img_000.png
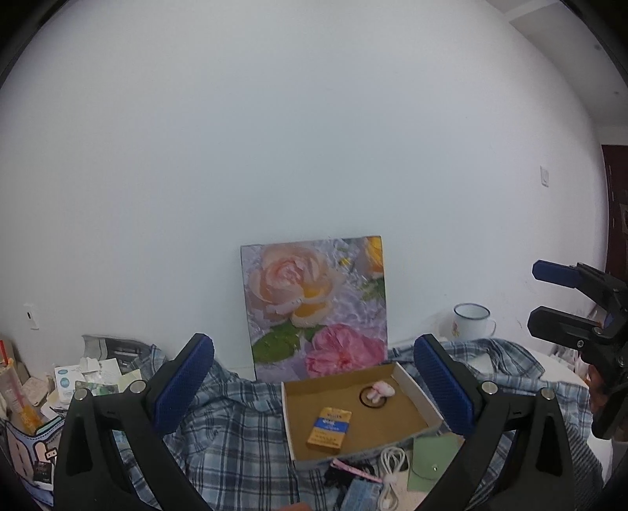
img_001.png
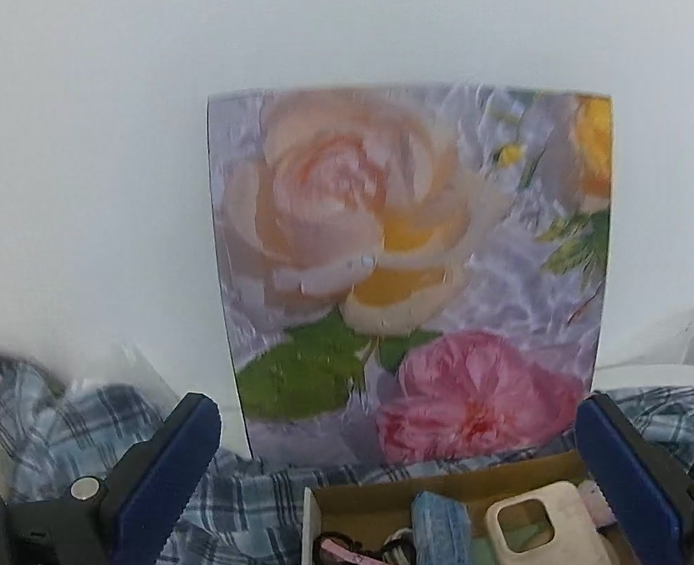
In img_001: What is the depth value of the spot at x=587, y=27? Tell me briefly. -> About 0.258m from the camera.
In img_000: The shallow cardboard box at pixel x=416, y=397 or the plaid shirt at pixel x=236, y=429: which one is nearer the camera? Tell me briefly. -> The plaid shirt is closer.
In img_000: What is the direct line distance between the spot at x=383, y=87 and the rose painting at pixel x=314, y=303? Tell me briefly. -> My estimate is 0.565m.
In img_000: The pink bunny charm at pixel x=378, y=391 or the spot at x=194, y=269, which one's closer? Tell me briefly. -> The pink bunny charm at pixel x=378, y=391.
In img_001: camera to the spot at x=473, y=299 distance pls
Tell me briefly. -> Roughly 0.304m.
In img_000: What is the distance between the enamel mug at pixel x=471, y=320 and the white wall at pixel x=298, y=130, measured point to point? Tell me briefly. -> About 0.610m apart.
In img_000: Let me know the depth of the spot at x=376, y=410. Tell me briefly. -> It's about 0.379m away.
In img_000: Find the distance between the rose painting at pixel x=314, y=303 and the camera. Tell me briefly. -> Approximately 0.495m.
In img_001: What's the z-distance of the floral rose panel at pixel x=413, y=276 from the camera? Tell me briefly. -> The camera is 0.301m from the floral rose panel at pixel x=413, y=276.
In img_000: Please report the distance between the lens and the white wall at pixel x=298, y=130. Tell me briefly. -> Around 0.467m.
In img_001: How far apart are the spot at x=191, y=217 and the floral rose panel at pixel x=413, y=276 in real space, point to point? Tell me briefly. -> 0.178m or so.
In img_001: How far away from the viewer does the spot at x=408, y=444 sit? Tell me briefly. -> The camera is 0.338m from the spot at x=408, y=444.
